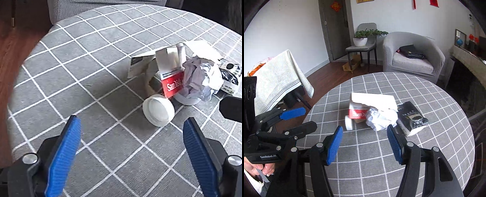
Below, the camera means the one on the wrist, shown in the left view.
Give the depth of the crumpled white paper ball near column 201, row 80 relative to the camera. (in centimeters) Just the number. 18.6
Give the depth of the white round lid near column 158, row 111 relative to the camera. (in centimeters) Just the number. 18.3
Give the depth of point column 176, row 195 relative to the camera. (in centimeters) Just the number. 15.2
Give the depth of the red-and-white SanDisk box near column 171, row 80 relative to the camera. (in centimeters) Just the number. 19.1
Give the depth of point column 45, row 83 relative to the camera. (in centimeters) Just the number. 20.7
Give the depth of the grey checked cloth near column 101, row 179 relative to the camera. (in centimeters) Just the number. 15.3
